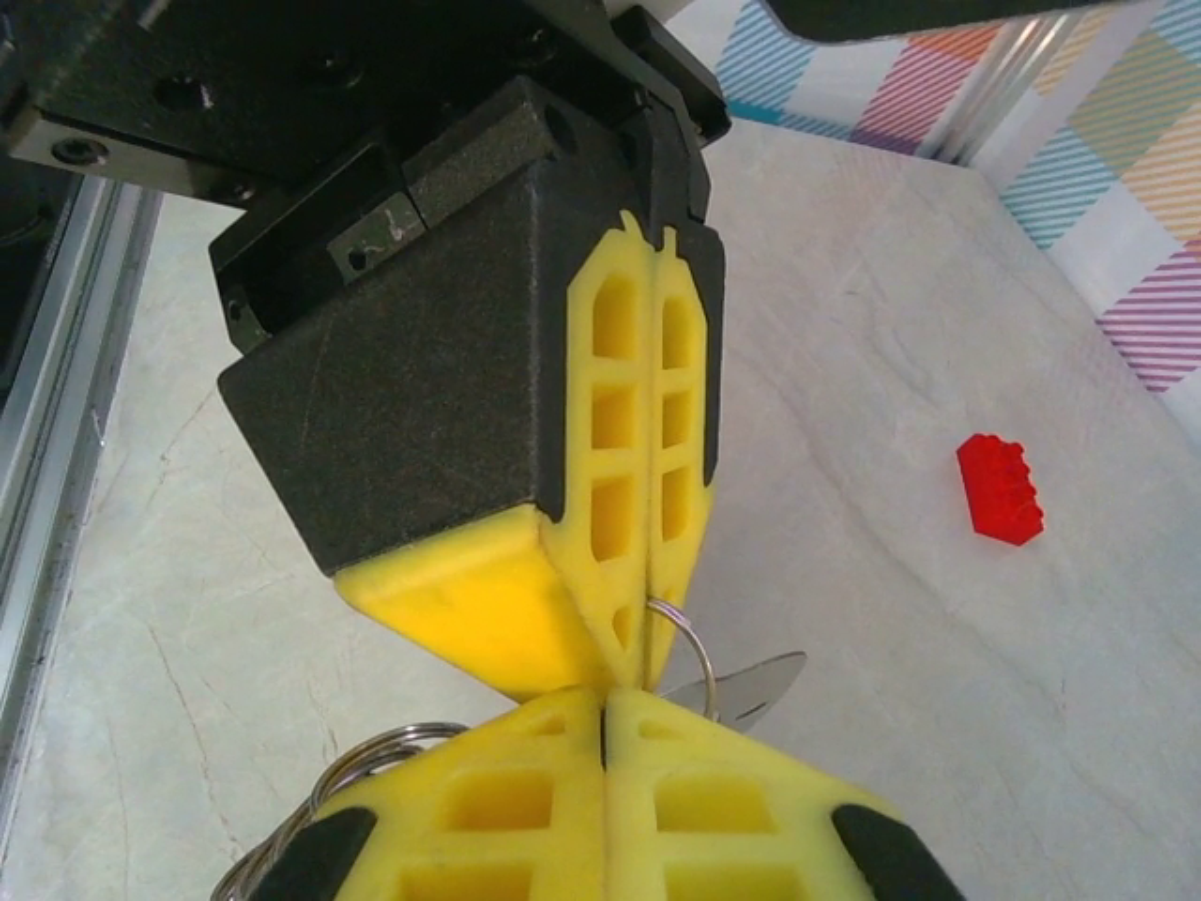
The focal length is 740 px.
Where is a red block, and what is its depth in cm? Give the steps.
Position in the image: (1003, 498)
Endpoints: (982, 434), (1016, 546)
Span in pixels = sqrt((1016 - 982)^2 + (546 - 434)^2) = 117 px
Physical span: about 6.9 cm
Distance = focal length * physical span / span in pixels = 740 * 6.9 / 117 = 43.6 cm
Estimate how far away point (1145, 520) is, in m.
0.479
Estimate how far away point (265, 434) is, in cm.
9.8
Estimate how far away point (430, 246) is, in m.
0.080
